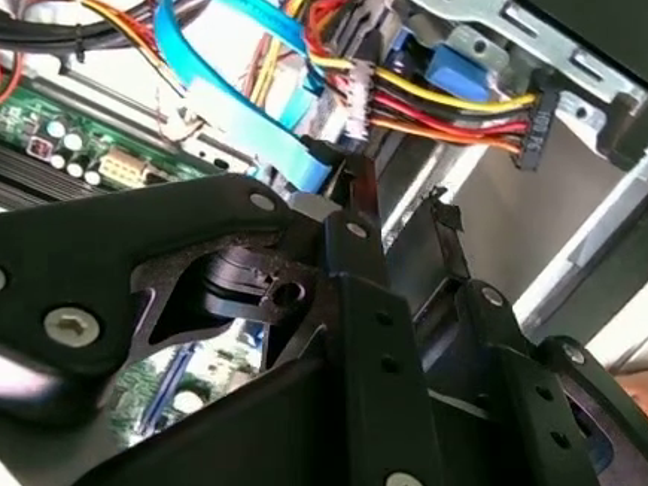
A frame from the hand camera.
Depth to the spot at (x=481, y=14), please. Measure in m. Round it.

0.14 meters

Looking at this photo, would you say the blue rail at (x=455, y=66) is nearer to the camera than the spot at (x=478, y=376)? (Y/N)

N

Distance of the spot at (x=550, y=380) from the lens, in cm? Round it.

10 centimeters

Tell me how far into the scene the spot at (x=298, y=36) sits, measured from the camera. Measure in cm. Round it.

20 centimeters

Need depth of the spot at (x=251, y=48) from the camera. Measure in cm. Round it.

30 centimeters

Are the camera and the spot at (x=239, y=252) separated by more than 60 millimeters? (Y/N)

Y

